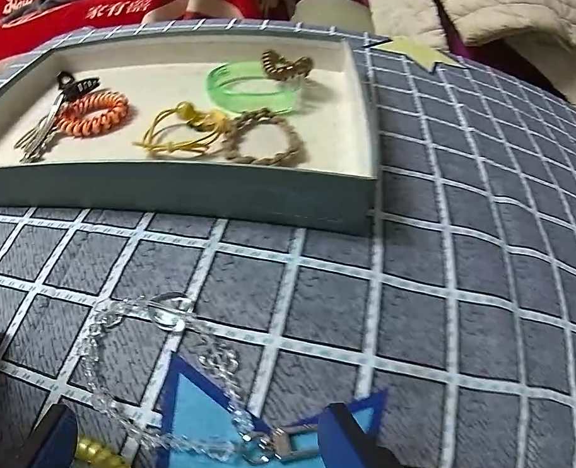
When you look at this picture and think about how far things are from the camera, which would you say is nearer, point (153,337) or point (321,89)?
point (153,337)
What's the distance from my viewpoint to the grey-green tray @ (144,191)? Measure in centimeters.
approximately 18.5 cm
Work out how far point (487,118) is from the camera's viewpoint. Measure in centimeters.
approximately 31.4 cm
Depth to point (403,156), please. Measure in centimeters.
approximately 24.8 cm
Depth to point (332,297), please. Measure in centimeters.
approximately 16.8 cm
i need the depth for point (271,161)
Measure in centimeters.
approximately 21.7 cm
